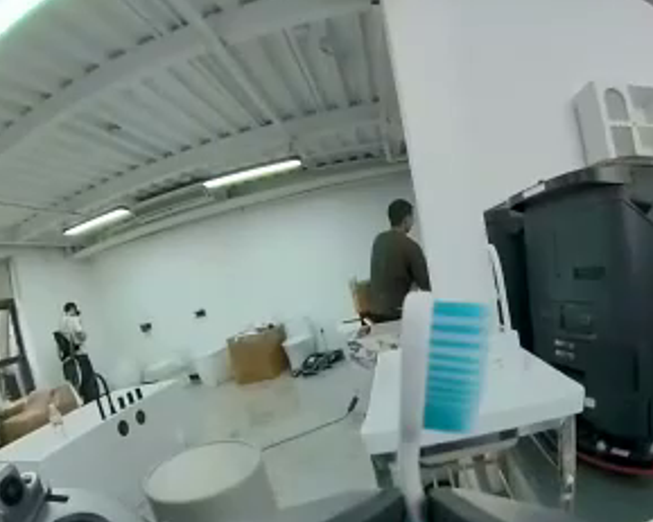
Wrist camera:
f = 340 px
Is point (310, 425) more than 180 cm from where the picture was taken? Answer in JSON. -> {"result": true}
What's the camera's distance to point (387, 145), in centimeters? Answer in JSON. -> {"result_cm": 419.3}
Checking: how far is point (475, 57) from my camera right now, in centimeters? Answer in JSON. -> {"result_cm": 206.8}
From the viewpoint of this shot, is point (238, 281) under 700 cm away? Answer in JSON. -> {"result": true}
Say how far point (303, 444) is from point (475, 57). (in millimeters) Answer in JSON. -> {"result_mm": 2958}
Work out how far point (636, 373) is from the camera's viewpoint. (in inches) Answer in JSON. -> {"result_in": 27.3}
